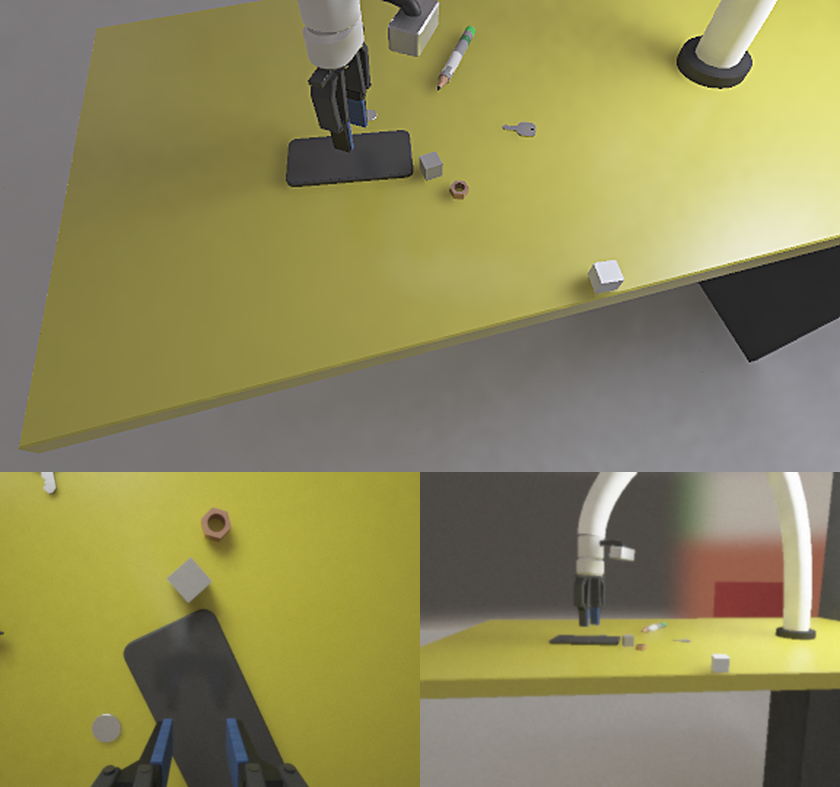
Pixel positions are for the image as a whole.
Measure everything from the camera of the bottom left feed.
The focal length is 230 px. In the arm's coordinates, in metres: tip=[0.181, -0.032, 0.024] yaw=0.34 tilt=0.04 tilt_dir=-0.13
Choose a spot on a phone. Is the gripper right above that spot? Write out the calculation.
Phone: at (198, 696)
Going straight down, the gripper lands at: (198, 713)
Gap right in the image ≈ 0.000 m
Gap up in the image ≈ 0.013 m
Image right, in the arm's axes = (cos(yaw), sin(yaw)) = (cos(0.34), sin(0.34)) = (0.943, 0.333)
Image up, in the arm's axes = (-sin(yaw), cos(yaw)) = (-0.333, 0.943)
Move = gap right × image right + gap up × image up = 0.000 × (0.943, 0.333) + 0.013 × (-0.333, 0.943) = (-0.004, 0.012) m
New position = tip + move = (0.181, -0.032) + (-0.004, 0.012) = (0.177, -0.020) m
Length of the move = √((-0.004)² + 0.012²) = 0.013 m
Lined up (within 0.02 m)? 0.013 < 0.02, so yes
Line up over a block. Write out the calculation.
Block: at (189, 579)
Going straight down, the gripper lands at: (198, 713)
Gap right in the image ≈ -0.006 m
Gap up in the image ≈ 0.097 m
Image right, in the arm's axes = (cos(yaw), sin(yaw)) = (cos(0.34), sin(0.34)) = (0.943, 0.333)
Image up, in the arm's axes = (-sin(yaw), cos(yaw)) = (-0.333, 0.943)
Move = gap right × image right + gap up × image up = -0.006 × (0.943, 0.333) + 0.097 × (-0.333, 0.943) = (-0.038, 0.089) m
New position = tip + move = (0.181, -0.032) + (-0.038, 0.089) = (0.143, 0.057) m
Length of the move = √((-0.038)² + 0.089²) = 0.097 m
Lined up before moving (within 0.02 m)? 0.097 ≥ 0.02, so no
